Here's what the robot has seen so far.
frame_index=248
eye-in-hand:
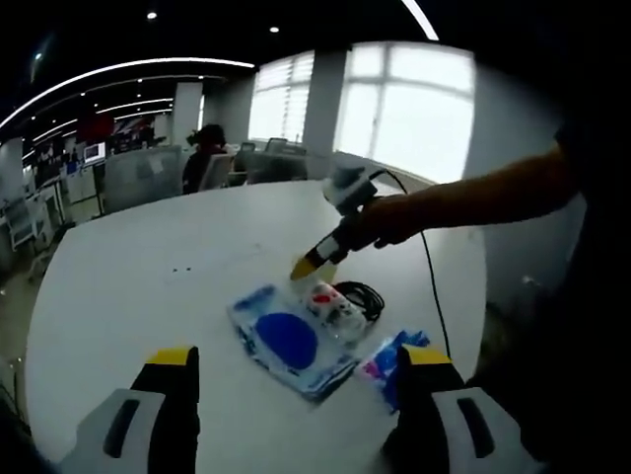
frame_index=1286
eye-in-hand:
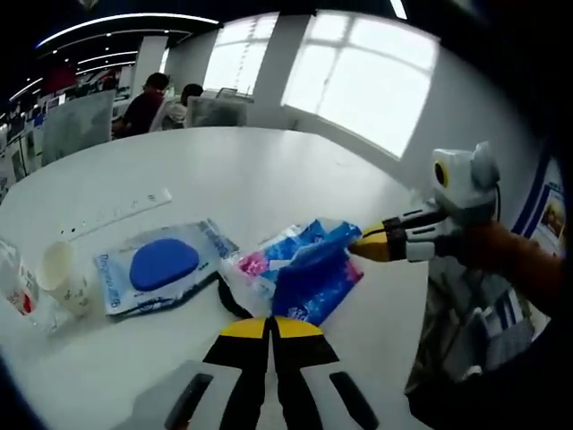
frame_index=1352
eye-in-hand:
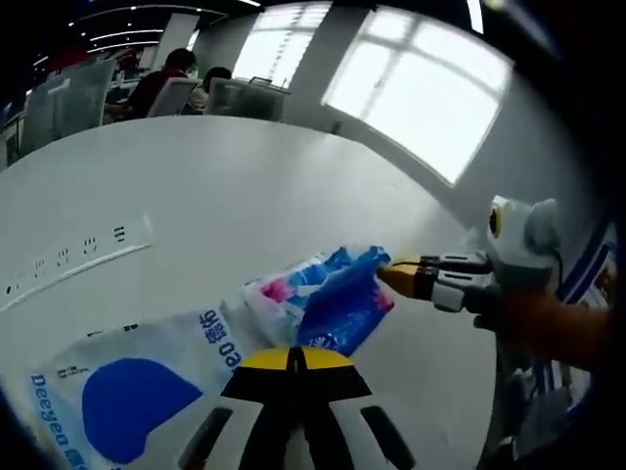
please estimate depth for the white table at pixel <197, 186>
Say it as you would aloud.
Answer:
two hundred eighty-one millimetres
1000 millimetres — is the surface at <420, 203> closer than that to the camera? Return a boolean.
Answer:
true
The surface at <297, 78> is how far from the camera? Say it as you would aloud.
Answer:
two thousand three hundred twenty-six millimetres
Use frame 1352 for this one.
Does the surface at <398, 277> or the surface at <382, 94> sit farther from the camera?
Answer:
the surface at <382, 94>
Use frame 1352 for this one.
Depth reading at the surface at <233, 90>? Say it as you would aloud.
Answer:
eight hundred ninety-seven millimetres
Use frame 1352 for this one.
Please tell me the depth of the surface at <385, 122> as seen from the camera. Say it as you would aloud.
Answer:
one thousand eight hundred ninety-eight millimetres
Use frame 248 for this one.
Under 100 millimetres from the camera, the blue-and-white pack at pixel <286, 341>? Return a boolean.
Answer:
false
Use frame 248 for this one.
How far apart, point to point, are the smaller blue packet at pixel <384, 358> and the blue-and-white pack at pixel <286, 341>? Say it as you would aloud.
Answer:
one hundred sixty-four millimetres
